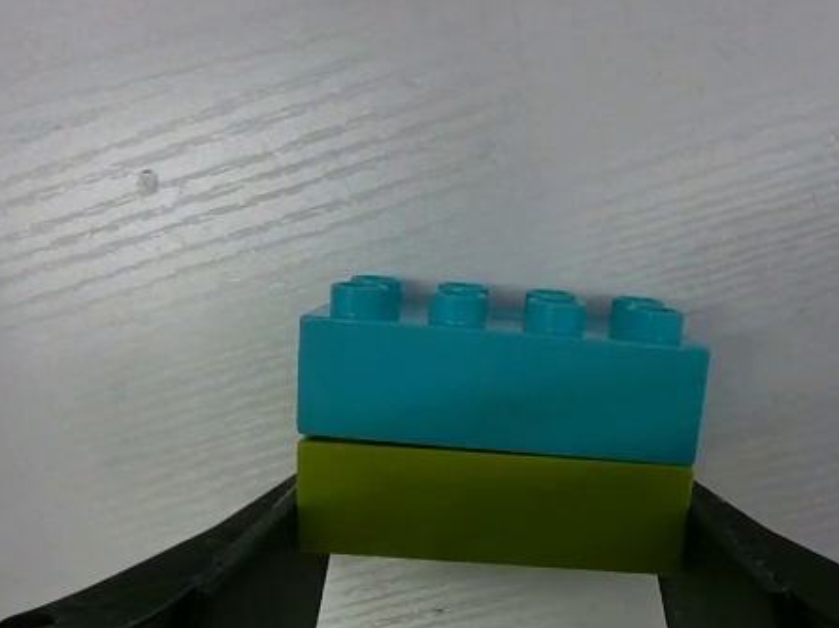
How far does the camera sit from the lime green lego at column 372, row 500? Report lengths in centimeters.
Around 12 centimeters.
What is the longest measurement of the lime green lego at column 372, row 500? Report lengths in centimeters.
Around 6 centimeters.
